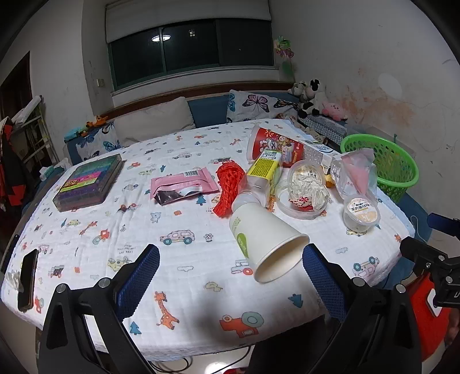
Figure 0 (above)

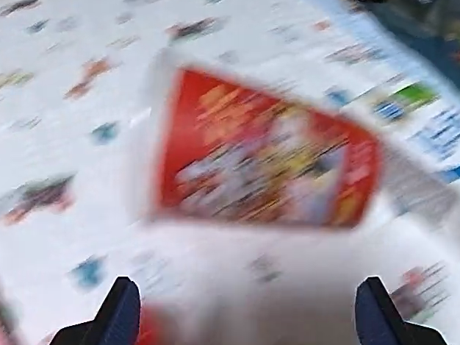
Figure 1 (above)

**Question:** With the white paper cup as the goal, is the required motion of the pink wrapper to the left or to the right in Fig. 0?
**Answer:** right

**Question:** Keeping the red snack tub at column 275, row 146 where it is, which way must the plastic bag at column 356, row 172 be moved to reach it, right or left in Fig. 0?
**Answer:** left

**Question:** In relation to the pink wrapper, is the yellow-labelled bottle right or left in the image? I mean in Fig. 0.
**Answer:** right

